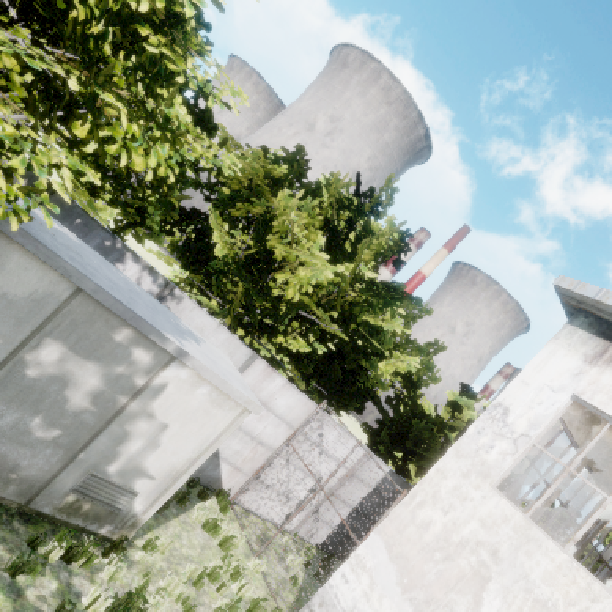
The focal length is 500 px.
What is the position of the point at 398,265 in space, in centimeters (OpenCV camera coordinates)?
(243, -102, 1283)

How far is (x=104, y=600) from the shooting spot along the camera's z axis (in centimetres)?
752

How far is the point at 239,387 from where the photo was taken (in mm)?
9077

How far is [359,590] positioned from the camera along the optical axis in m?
10.2

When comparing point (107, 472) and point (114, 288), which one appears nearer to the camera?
point (114, 288)

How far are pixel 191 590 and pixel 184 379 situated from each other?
4.33 metres

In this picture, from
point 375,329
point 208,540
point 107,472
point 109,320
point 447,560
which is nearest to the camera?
point 109,320

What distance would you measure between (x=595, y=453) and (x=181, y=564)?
11.5 metres

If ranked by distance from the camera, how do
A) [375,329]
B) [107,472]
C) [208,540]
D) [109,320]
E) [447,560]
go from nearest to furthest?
[109,320]
[107,472]
[447,560]
[208,540]
[375,329]

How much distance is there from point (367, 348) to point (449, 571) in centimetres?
864

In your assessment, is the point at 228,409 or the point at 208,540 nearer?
the point at 228,409

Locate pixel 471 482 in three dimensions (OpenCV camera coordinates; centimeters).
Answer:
(354, 377, 1019)

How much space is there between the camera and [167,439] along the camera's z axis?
8696mm

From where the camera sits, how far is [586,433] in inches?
508

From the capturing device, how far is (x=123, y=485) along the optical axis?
8.66 m

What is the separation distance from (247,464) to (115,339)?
7945 mm

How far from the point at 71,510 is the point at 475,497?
7477 mm

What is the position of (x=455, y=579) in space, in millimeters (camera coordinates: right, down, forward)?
(2898, 5300, 9157)

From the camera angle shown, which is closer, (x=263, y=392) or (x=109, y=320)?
(x=109, y=320)

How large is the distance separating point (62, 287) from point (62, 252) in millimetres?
469

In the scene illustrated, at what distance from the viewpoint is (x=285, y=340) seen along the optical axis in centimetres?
1373

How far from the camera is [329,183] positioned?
1515 cm

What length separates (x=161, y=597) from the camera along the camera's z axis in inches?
331
